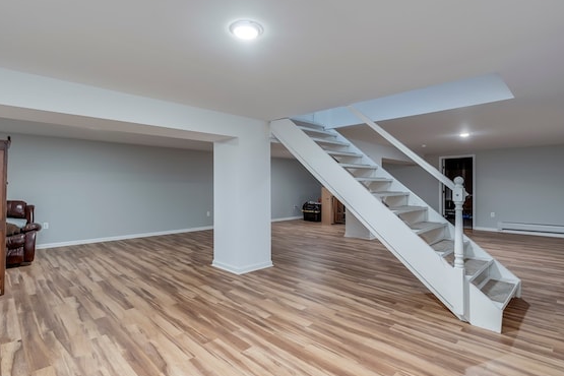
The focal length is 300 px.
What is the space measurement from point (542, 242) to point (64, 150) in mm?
9537

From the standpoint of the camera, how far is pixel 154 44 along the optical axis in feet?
5.99

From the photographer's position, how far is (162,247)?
18.2 ft

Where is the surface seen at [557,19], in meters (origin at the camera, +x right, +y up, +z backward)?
(1.47, 0.90, -1.58)

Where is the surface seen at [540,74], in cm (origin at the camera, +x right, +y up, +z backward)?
(204, 90, -234)

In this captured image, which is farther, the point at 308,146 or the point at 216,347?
the point at 308,146

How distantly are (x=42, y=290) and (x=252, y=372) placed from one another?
286 centimetres

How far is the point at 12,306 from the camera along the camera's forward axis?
2858mm

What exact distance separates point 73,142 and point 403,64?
6.06 m

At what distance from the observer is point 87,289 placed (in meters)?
3.33

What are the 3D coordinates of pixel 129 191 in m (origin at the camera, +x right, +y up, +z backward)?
(-3.32, -0.08, -6.43)

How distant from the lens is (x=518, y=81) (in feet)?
8.20

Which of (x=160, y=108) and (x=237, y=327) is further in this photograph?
(x=160, y=108)

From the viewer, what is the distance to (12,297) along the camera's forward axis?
3090 millimetres

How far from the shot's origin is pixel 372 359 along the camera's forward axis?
2.03 m

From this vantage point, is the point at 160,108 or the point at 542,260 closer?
the point at 160,108

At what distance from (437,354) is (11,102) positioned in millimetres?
3652

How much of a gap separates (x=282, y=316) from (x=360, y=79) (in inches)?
85.6

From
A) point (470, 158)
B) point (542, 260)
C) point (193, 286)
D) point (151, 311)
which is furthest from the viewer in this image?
point (470, 158)

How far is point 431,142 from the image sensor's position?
616cm

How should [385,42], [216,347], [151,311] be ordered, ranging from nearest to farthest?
[385,42] < [216,347] < [151,311]

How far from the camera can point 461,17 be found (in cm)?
156

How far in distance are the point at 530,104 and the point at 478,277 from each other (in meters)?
1.95
